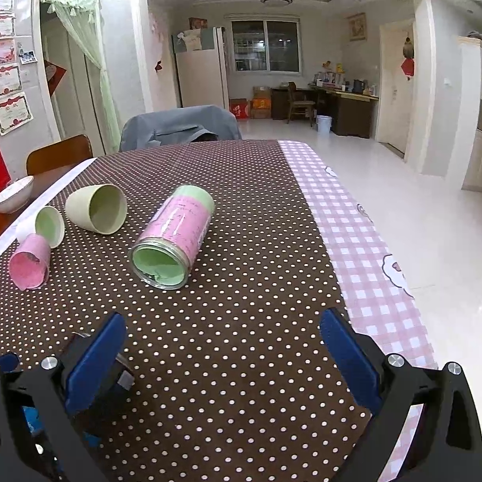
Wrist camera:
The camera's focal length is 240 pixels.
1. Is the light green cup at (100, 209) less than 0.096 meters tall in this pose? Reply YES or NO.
YES
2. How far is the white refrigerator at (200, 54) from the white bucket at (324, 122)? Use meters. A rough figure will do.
about 2.14 meters
